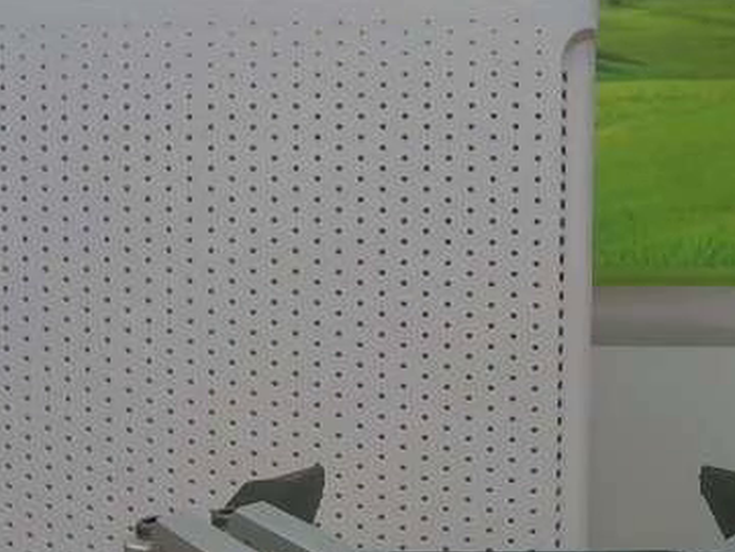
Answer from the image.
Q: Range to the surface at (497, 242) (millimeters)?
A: 610 millimeters
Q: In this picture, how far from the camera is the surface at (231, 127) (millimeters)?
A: 646 millimeters
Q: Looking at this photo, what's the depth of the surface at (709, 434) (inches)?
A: 42.7 inches
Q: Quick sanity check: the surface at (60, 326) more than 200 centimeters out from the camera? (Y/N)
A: N
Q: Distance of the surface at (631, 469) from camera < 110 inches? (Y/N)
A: Y
